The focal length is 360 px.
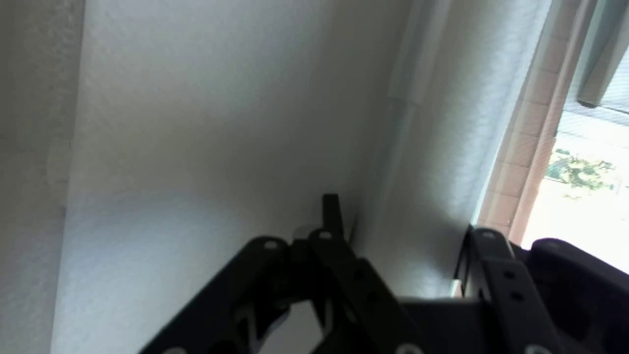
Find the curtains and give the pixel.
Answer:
(206, 113)

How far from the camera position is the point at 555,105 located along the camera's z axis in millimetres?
2194

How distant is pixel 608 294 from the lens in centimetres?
9.7

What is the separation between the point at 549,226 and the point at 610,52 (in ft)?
3.58

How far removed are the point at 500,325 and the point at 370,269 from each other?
3.4 centimetres

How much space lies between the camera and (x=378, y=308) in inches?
3.26

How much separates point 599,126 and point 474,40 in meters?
2.67

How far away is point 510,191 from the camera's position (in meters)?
2.27

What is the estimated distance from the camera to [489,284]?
3.65 inches

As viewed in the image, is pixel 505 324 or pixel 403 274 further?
pixel 403 274

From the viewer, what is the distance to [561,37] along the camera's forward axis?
215.1cm

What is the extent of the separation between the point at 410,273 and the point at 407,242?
13 mm

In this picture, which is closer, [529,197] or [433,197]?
[433,197]

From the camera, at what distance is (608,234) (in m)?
2.33

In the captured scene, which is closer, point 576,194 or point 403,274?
point 403,274

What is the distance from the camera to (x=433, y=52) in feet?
0.43

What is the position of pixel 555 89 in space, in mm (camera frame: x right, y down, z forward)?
(1435, -538, 2178)

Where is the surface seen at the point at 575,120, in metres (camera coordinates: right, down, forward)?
(1.579, -0.354, 2.209)
